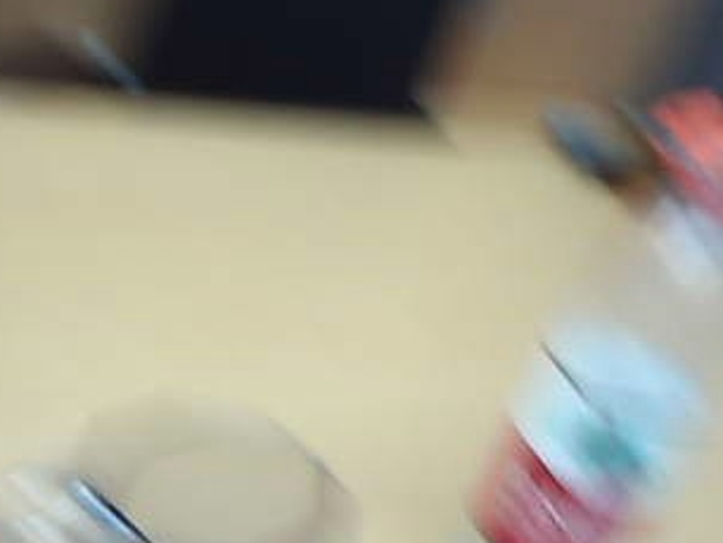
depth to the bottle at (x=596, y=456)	0.436 m
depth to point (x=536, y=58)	1.999 m
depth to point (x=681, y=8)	2.124 m
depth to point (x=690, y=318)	0.415 m
